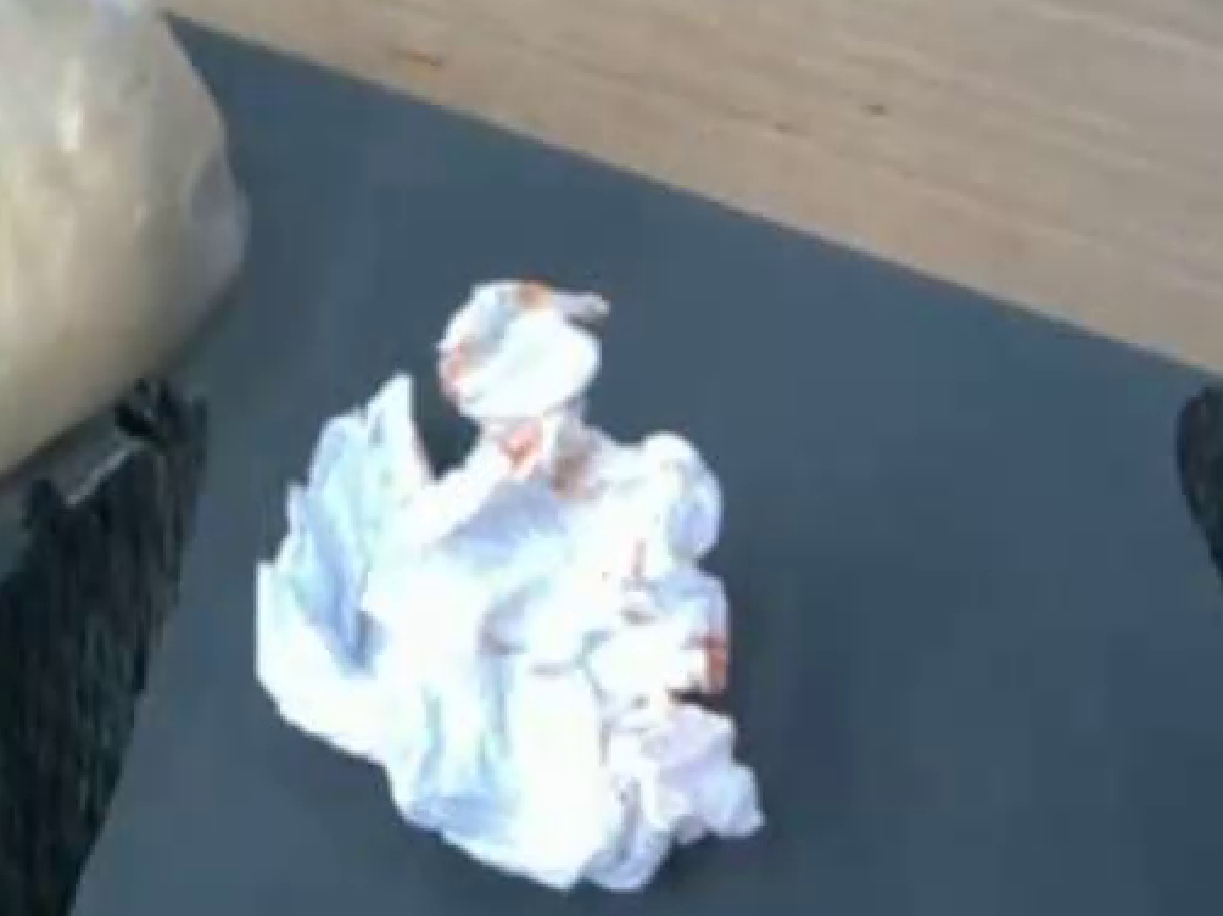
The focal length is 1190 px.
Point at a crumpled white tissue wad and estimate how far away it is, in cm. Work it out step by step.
Location: (517, 605)
Opposite edges: (254, 625), (708, 567)
Apparent span = sqrt((708 - 254)^2 + (625 - 567)^2) = 458 px
Physical span ≈ 6.7 cm
Distance = focal length * physical span / apparent span = 1190 * 6.7 / 458 = 17.4 cm
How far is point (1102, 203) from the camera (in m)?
0.281
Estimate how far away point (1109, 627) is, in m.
0.219
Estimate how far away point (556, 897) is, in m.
0.177
